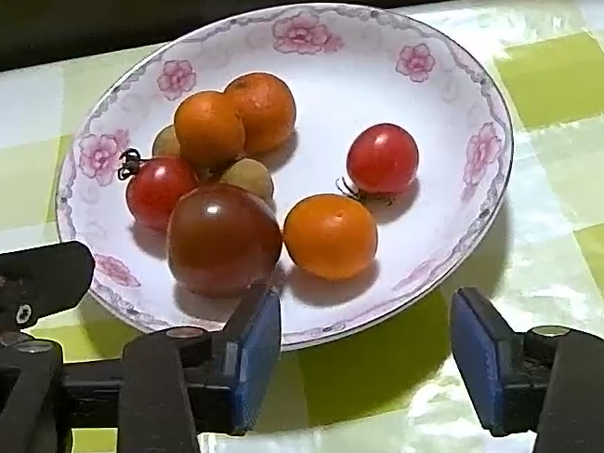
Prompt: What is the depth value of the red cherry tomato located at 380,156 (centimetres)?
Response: Around 26.5 centimetres.

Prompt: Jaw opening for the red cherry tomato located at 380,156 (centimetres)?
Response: Around 2.7 centimetres.

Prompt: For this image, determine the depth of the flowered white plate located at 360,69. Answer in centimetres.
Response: Around 32.1 centimetres.

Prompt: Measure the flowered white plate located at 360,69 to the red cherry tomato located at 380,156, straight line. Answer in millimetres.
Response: Around 70 millimetres.

